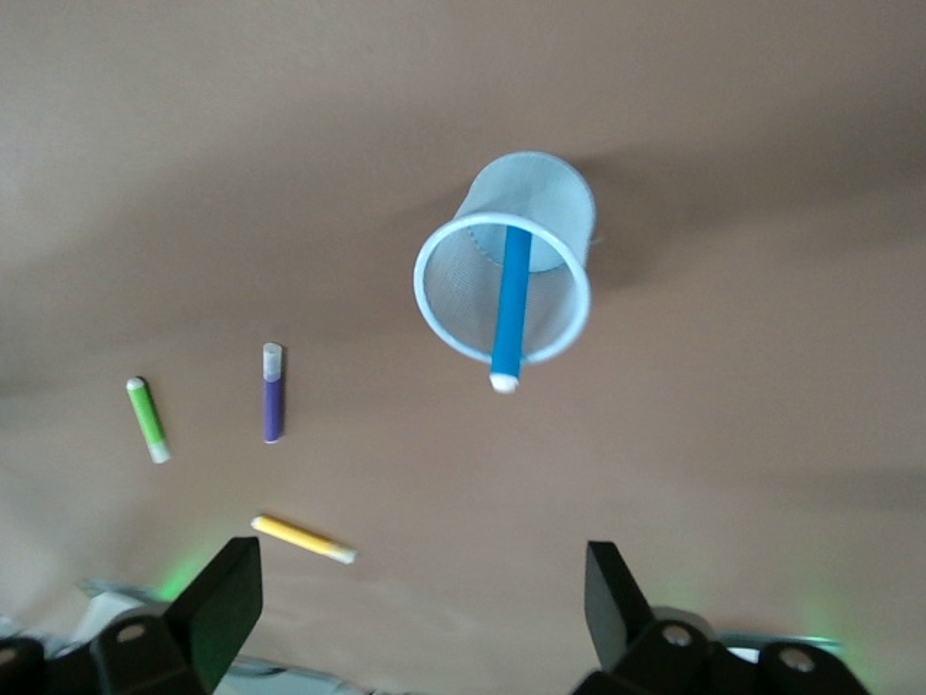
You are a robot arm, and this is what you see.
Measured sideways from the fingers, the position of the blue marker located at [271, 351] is 15.8 cm left.
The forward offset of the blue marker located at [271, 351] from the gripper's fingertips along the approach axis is 33.5 cm.
